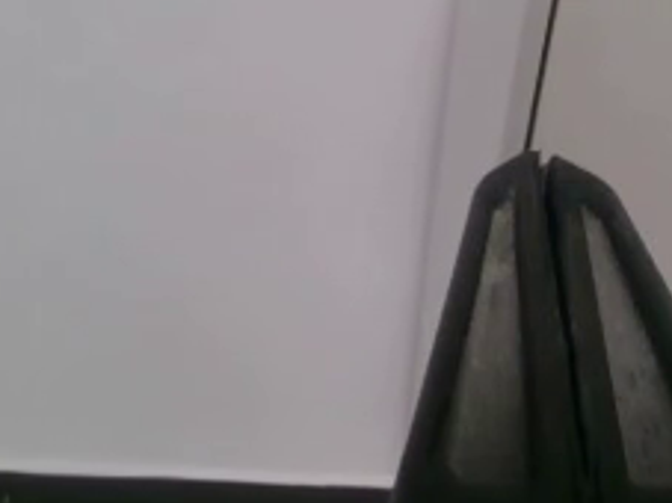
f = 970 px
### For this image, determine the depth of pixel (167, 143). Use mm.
799

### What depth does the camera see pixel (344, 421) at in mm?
1007

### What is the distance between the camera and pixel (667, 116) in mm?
402

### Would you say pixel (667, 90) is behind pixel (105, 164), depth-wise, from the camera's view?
Nope.

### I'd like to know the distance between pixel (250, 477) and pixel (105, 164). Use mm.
419

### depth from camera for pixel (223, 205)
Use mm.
834

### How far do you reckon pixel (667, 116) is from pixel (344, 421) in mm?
662

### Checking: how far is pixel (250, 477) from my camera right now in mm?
1070

